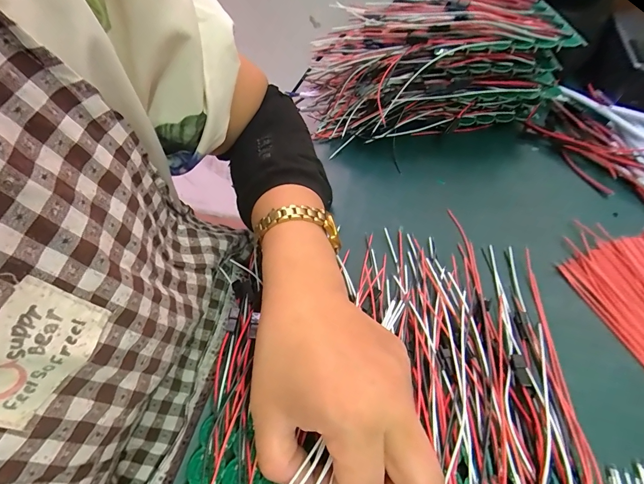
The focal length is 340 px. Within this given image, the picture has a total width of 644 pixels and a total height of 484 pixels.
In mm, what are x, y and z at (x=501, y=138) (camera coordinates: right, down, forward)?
(181, -106, 349)

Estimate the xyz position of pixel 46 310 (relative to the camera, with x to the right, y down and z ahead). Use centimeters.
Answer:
(-11.4, 2.8, 13.6)

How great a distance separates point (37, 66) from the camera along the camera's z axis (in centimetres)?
13.6

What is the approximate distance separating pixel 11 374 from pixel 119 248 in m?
0.064

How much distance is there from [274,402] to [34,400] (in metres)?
0.104

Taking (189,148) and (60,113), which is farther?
(189,148)

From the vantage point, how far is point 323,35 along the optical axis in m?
0.344

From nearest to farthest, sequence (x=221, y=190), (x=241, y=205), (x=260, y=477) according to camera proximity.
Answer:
(x=260, y=477) < (x=241, y=205) < (x=221, y=190)

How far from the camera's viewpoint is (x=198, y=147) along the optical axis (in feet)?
0.767

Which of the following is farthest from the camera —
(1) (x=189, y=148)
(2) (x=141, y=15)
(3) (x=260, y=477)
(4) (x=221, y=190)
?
(4) (x=221, y=190)

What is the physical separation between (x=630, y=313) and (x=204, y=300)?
29.4 cm

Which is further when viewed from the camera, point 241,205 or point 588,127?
point 588,127

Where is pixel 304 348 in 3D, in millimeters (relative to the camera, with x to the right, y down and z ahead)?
(-9, 51, 166)

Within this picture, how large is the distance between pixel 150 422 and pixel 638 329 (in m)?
0.347

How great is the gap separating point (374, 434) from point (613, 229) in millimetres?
270

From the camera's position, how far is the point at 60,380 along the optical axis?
0.147 m

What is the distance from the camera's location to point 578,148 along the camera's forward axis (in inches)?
12.57

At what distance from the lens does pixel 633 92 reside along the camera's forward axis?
1.035 ft

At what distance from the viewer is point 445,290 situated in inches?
9.73

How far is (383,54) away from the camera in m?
0.306

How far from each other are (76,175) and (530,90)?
0.357 m

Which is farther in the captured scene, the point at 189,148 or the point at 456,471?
the point at 189,148

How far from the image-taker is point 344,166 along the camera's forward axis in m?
0.346
